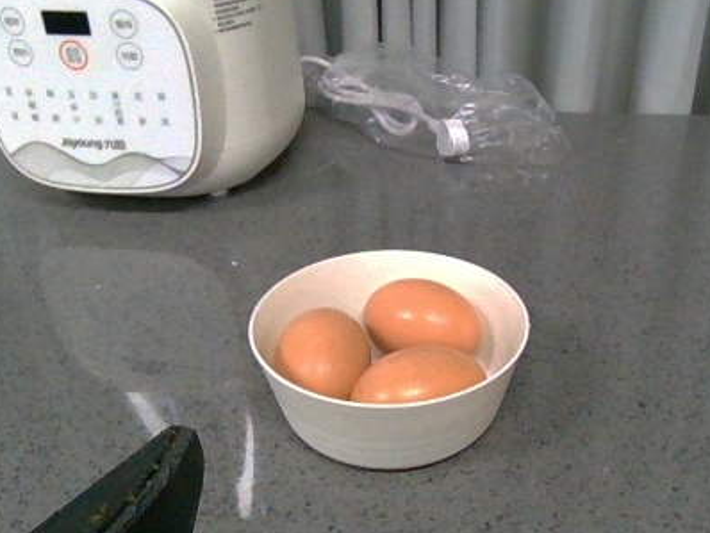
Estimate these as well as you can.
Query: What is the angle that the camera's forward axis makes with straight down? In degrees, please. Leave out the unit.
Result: 61
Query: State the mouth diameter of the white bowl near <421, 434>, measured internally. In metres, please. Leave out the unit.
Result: 0.11
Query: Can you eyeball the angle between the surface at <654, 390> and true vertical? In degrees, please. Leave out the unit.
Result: 90
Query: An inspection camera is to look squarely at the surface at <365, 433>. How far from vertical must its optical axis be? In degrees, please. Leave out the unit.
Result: 75
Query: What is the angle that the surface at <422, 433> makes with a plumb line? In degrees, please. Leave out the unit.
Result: 15
